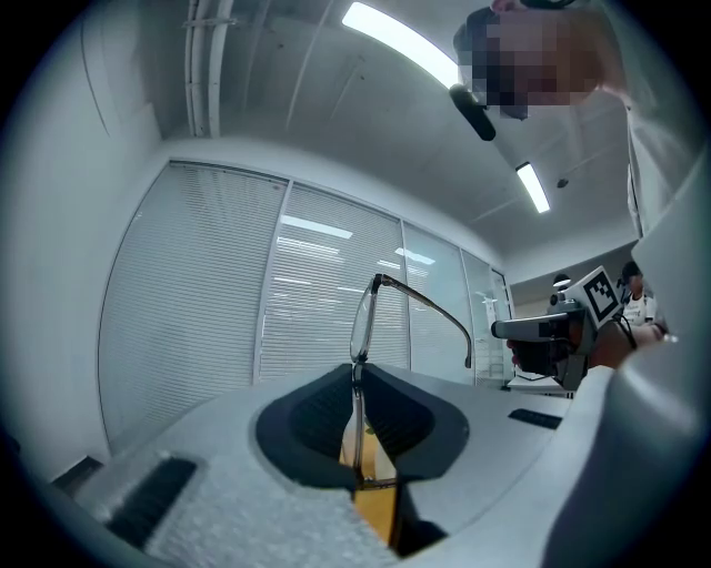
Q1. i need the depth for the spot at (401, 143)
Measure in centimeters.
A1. That's 176.4cm.

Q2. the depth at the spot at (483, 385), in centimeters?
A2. Estimated at 158.5cm.

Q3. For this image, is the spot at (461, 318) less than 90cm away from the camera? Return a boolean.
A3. False

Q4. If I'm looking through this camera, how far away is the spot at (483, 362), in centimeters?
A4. 167.1cm.

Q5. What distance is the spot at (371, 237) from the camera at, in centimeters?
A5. 133.9cm.

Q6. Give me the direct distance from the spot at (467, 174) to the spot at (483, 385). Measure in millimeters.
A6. 2916mm or so.

